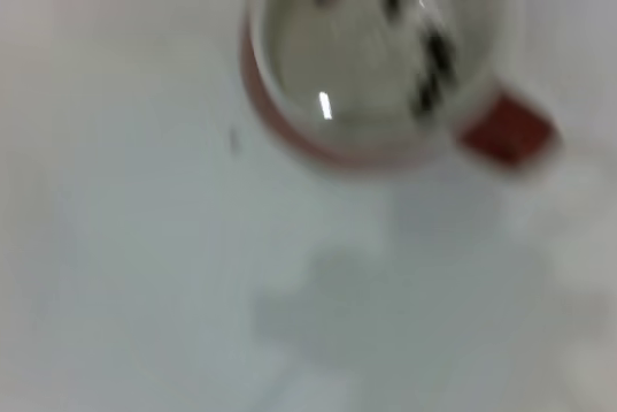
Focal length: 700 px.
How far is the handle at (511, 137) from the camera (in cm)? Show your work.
Real size ≈ 2.7 cm
Opposite edges: (486, 114), (535, 159)
Apparent size = √((535 - 486)² + (159 - 114)²) = 67 px
Depth = focal length · real size / apparent size = 700 · 2.7 / 67 = 28.2 cm
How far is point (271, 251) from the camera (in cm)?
30.3
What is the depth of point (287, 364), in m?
0.32
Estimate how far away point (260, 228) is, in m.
0.30
